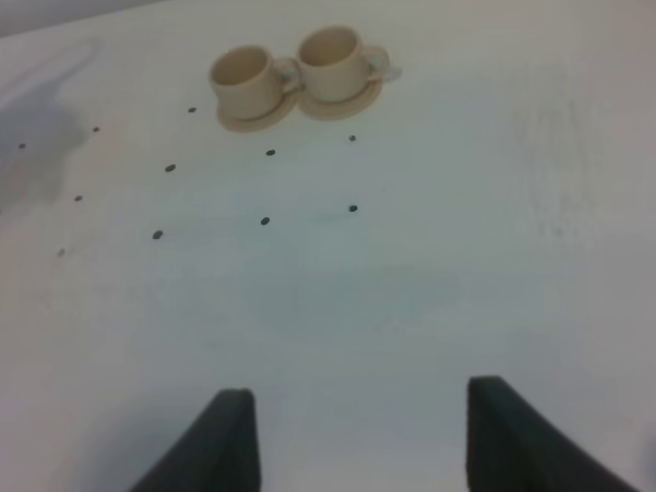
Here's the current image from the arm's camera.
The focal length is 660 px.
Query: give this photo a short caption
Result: two beige cups on saucers
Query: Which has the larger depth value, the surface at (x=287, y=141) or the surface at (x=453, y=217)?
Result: the surface at (x=287, y=141)
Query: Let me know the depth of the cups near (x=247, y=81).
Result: 47.5 cm
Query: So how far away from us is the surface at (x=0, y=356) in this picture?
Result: 43.4 cm
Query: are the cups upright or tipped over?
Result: upright
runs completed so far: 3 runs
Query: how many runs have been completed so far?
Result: 3 runs have been completed so far.
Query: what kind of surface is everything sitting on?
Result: a pale, smooth tabletop with small dark dots
